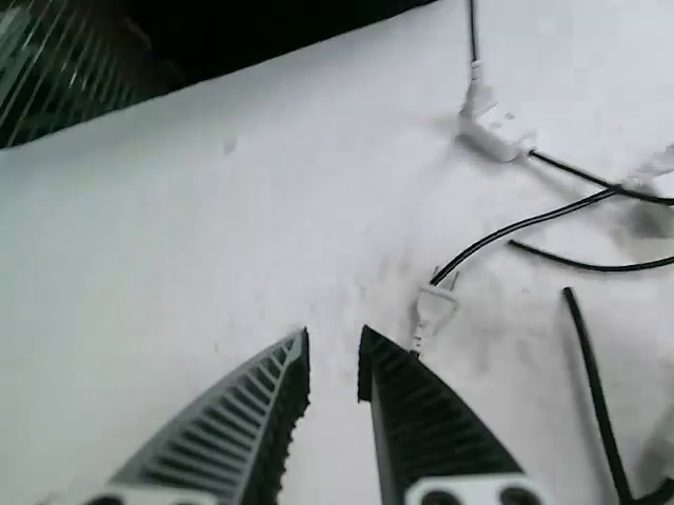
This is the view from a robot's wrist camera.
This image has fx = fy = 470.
- Distance of the spot at pixel [611, 58] from the lens?
- 32.9 cm or so.
- Would you say the spot at pixel [141, 480] or the white plug at [434, 307] is farther from the camera?
- Probably the white plug at [434, 307].
- Taking depth into account, what's the distance between the white plug at [434, 307] and the outlet socket at [494, 126]?
- Estimated: 12.8 cm.
- What depth does the camera see the outlet socket at [494, 126] at?
- Its depth is about 30.3 cm.
- The spot at pixel [335, 104] and the spot at pixel [82, 463]: which of them is farther from the lens?
- The spot at pixel [335, 104], by depth.
